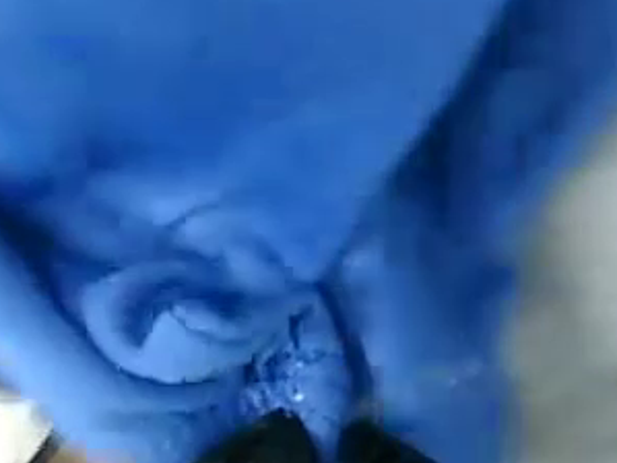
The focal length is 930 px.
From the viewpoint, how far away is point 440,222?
127 mm

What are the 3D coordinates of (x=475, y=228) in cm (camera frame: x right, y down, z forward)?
(2.3, 0.0, 12.8)

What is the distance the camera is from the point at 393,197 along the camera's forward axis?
12.2 cm

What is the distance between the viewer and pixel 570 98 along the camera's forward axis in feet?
0.38

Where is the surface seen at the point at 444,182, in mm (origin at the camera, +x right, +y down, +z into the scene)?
(18, -6, 124)

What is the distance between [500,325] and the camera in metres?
0.14

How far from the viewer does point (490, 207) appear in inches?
4.97

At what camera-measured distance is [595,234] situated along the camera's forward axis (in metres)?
0.13

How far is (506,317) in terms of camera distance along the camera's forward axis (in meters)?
0.14

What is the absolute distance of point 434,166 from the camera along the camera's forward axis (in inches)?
4.85

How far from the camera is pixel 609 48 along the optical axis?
0.11 metres

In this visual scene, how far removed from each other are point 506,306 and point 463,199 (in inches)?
0.86

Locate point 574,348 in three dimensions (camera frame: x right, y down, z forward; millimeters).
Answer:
(41, 18, 140)
